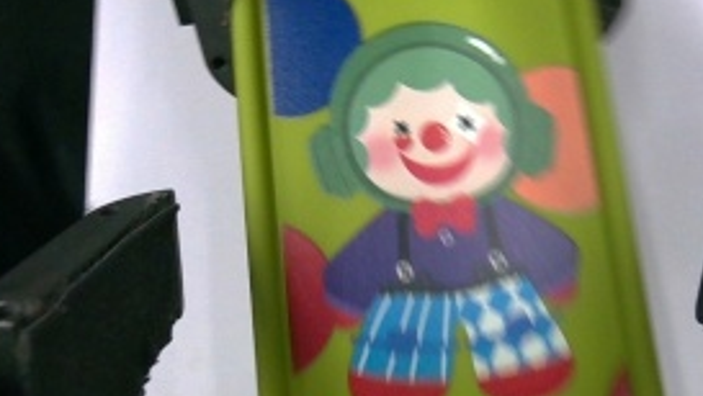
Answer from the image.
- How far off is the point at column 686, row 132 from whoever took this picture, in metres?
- Around 0.202 m.
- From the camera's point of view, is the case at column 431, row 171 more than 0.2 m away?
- No
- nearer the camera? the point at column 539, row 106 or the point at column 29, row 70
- The point at column 539, row 106 is closest.
